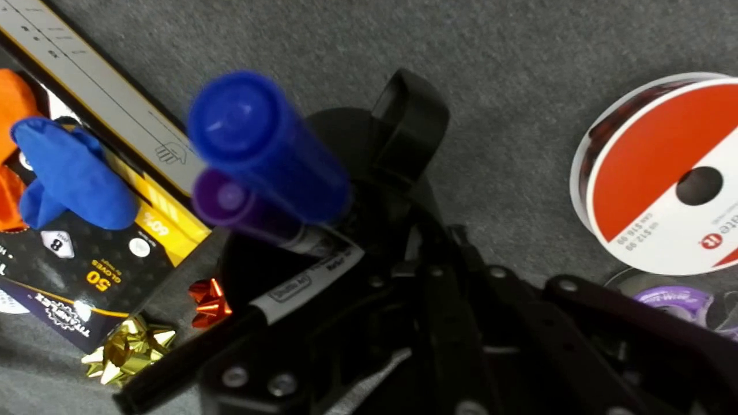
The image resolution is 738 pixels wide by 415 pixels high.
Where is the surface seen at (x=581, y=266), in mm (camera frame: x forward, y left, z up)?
(252, -126, -34)

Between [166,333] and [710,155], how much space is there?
0.337 meters

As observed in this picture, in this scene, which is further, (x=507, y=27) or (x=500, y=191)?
(x=500, y=191)

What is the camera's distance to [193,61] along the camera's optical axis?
0.233m

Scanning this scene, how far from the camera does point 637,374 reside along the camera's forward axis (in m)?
0.104

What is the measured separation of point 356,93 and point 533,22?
0.307 ft

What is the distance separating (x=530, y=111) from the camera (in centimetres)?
22.0

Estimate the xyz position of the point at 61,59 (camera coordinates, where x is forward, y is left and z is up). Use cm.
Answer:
(20.6, 15.0, 7.3)

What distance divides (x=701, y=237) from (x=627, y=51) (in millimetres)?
99

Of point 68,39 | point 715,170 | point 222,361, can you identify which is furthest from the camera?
point 68,39

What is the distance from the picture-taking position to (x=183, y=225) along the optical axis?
0.682ft

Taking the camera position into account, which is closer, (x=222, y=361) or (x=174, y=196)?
(x=222, y=361)

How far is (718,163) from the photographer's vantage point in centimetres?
19.5

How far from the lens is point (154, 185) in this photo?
0.663 ft

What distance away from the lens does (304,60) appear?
22.5 centimetres

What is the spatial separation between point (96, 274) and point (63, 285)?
25 millimetres

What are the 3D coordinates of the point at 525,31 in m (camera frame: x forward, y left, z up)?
(0.206, -0.076, 0.087)

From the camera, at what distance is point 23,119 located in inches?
7.15

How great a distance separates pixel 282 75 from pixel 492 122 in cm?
11.6

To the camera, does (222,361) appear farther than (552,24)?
No

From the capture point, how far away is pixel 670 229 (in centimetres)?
21.1

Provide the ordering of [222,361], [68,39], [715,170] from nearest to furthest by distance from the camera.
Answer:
[222,361]
[715,170]
[68,39]
